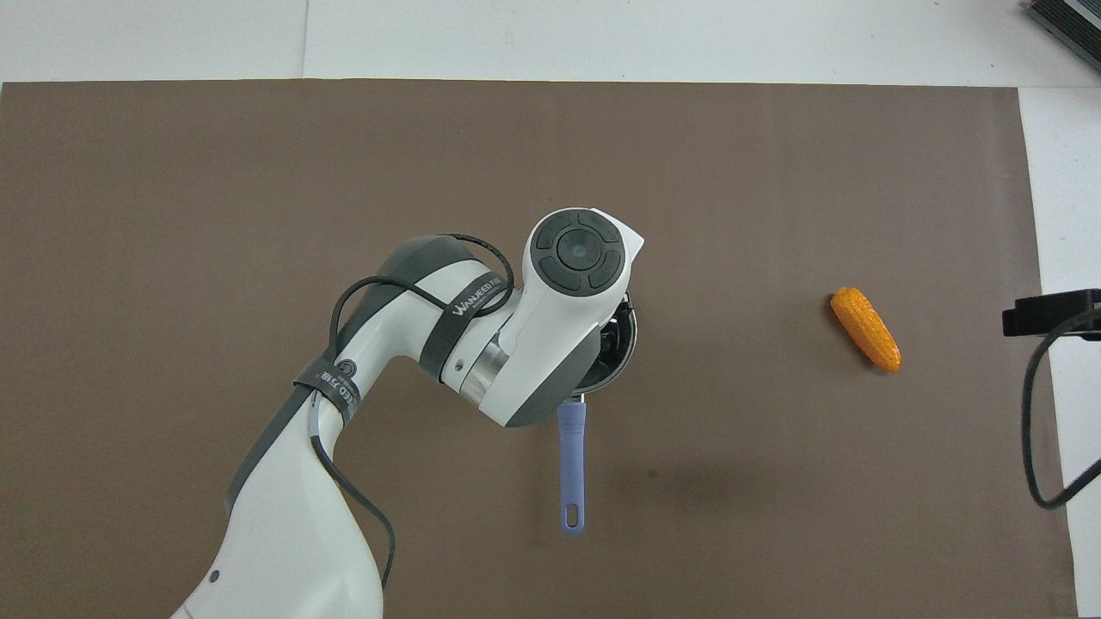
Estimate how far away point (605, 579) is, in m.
0.826
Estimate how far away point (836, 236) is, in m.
0.896
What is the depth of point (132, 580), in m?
0.812
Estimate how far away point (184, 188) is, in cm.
89.9
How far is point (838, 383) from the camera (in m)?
0.868
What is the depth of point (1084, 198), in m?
0.913
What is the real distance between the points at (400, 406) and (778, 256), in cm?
60.8
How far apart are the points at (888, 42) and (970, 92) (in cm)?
14.9
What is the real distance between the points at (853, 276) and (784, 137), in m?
0.240
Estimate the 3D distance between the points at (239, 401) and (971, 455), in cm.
106.2
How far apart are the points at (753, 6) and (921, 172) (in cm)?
37.7
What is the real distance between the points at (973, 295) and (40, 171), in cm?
143.0
